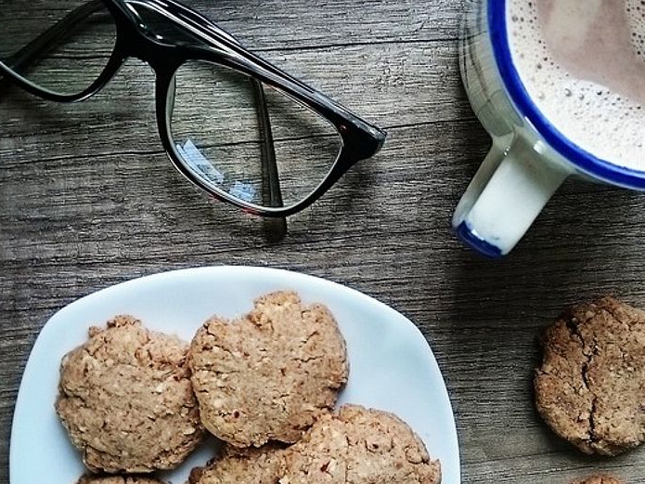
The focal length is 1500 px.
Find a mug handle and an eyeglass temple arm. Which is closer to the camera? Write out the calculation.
Mug handle: pixel (506, 198), depth ~ 39.8 cm
Eyeglass temple arm: pixel (269, 167), depth ~ 47.0 cm
Compare the depths: 39.8 < 47.0
Answer: mug handle
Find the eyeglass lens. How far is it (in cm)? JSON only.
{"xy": [248, 137], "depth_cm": 47.0}
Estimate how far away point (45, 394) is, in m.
0.463
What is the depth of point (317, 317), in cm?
45.8
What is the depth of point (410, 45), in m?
0.470
